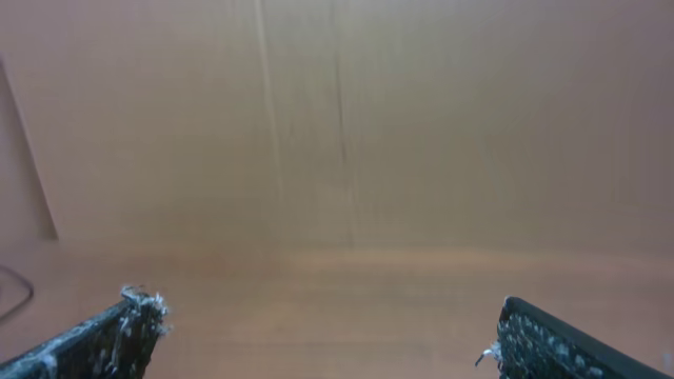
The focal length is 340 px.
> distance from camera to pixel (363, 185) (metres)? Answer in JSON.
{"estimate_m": 0.644}
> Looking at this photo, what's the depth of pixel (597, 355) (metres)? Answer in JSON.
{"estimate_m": 0.063}
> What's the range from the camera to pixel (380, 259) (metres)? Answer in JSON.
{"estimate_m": 0.617}
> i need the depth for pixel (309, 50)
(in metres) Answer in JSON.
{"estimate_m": 0.604}
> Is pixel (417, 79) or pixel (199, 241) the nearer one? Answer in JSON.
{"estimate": "pixel (417, 79)"}
